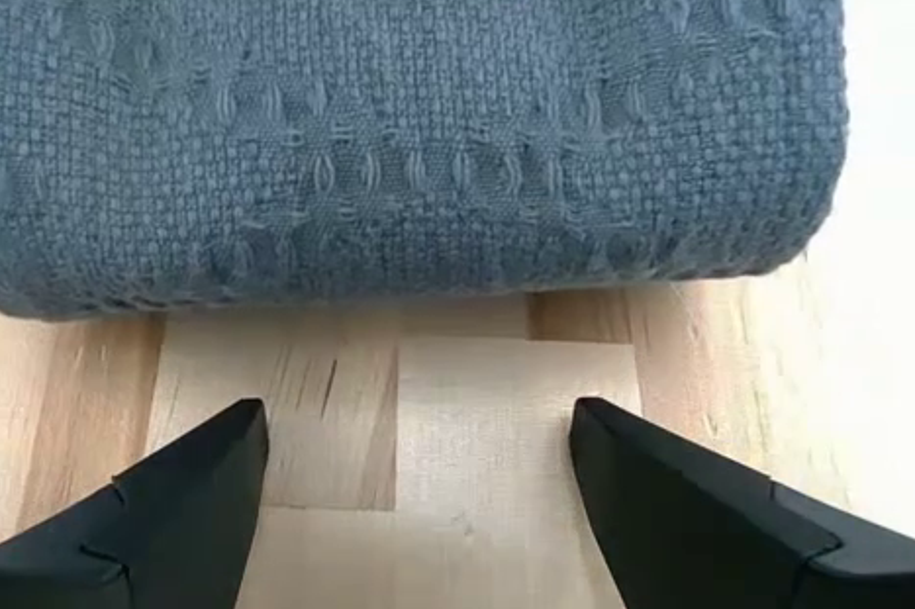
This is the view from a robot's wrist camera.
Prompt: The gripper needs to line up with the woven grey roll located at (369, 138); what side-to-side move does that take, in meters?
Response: Left by 0.01 m.

